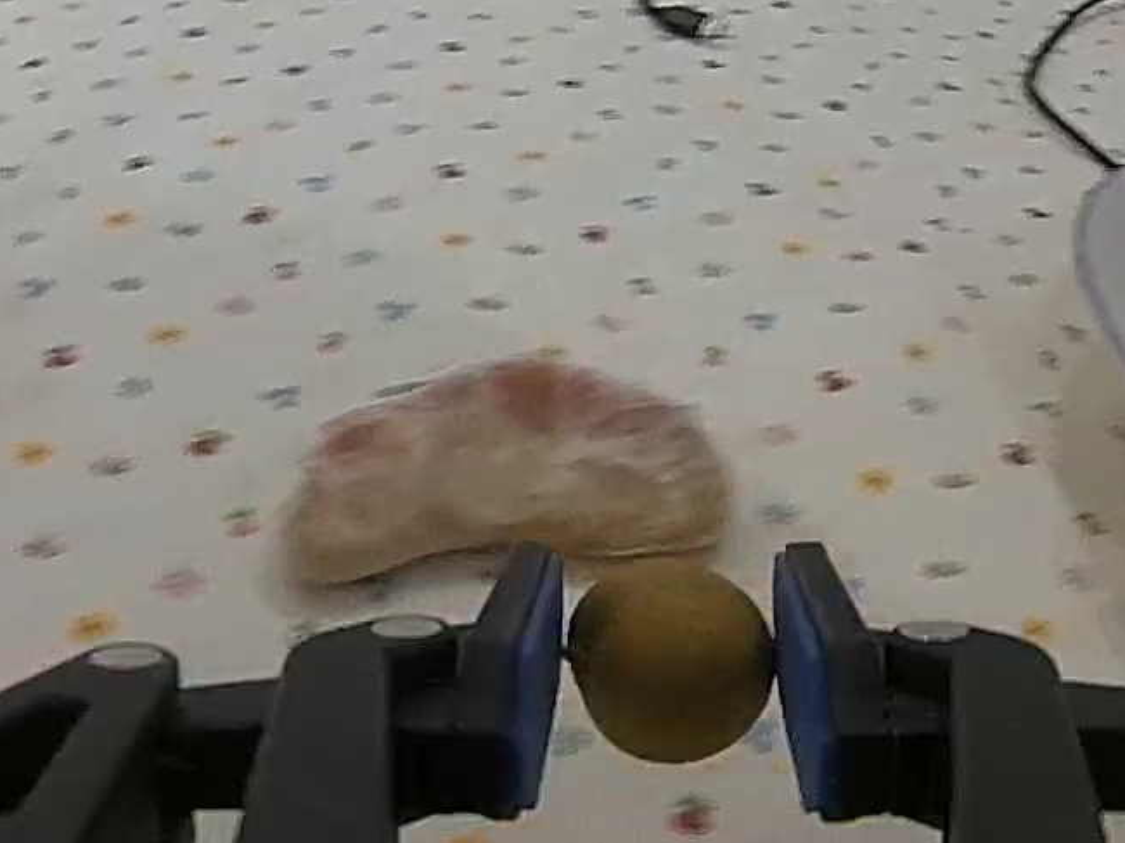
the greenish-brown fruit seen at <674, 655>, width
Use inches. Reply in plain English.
The greenish-brown fruit seen at <674, 655> is roughly 0.8 inches across.
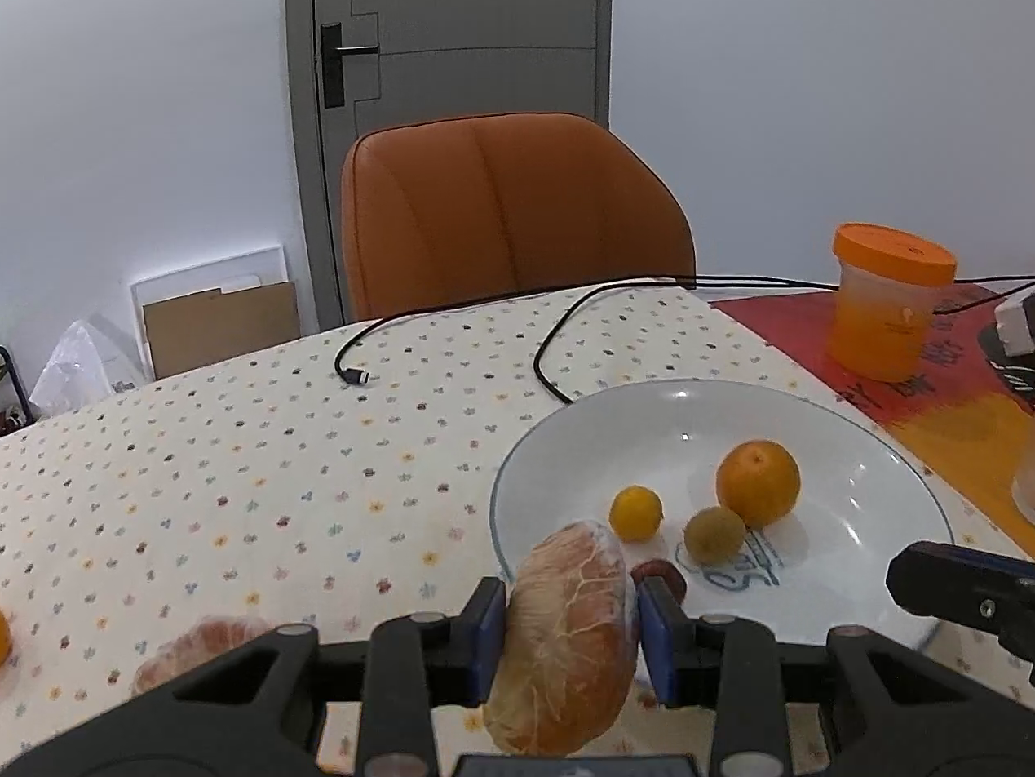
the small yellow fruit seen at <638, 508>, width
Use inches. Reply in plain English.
The small yellow fruit seen at <638, 508> is roughly 1.0 inches across.
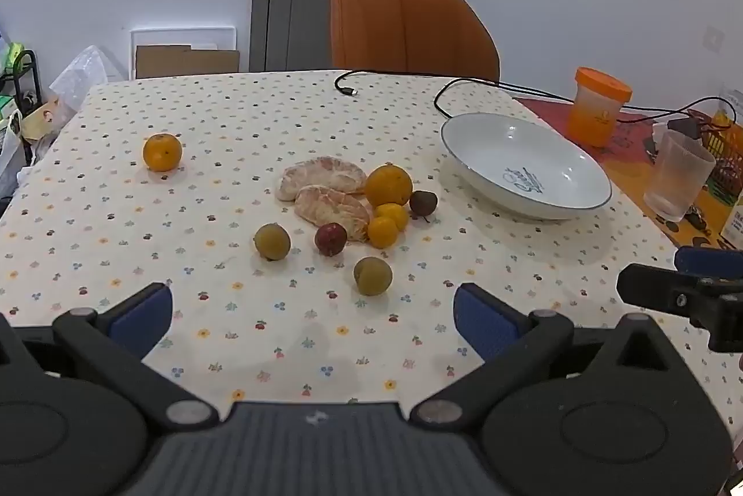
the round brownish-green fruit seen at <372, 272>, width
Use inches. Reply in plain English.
The round brownish-green fruit seen at <372, 272> is roughly 1.0 inches across.
